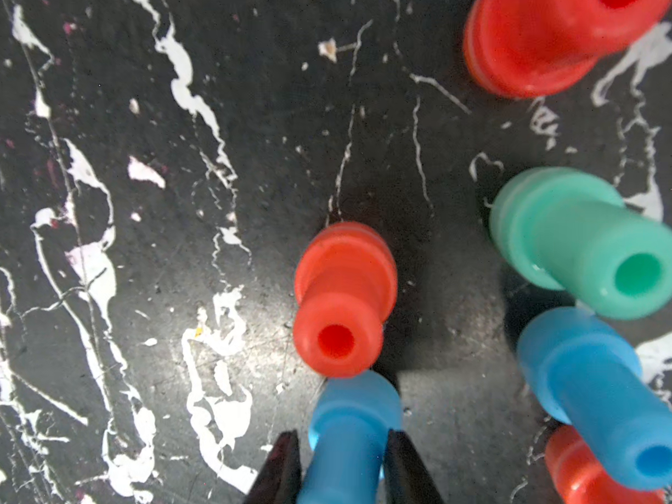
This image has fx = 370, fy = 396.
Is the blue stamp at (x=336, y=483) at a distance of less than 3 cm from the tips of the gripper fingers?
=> Yep.
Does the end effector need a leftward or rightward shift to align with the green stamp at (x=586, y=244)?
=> Right.
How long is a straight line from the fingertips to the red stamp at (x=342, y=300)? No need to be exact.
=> About 0.05 m.
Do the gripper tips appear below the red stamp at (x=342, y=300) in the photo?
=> Yep.
